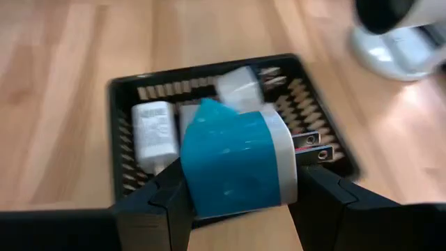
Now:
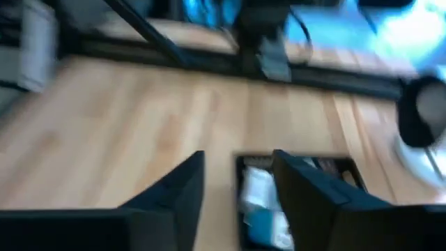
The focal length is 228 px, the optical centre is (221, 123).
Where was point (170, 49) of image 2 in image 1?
out of view
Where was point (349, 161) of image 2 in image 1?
[295, 59]
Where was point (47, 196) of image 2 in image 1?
out of view
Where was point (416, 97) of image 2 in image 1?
out of view
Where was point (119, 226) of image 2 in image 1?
on the gripper
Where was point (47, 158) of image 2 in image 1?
out of view
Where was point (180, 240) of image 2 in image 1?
on the gripper
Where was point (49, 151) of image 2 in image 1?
out of view
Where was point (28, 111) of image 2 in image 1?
out of view
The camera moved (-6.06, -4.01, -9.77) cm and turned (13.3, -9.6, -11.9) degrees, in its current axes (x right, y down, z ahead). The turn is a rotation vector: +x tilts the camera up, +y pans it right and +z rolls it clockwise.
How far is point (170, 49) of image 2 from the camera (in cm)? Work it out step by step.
In image 1: out of view, so can't triangulate
Depth by eye ≈ 42.8 cm
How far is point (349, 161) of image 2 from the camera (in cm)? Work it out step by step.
In image 1: (295, 59)
Lens distortion: small
Corrected for the turn = (295, 59) rotated by (-13.3, 9.6, 11.9) degrees = (344, 132)
Disparity in y = 132 - 161 = -29 px
Pixels from centre = 132 - 123 = 9 px
Depth = (focal length * move down - pixels from centre * move ahead) / disparity = (228 * (-4.01) - 9 * (-9.77)) / (-29) = (-914.28 - (-87.93)) / (-29) = -826.35 / (-29) = 28.5 cm
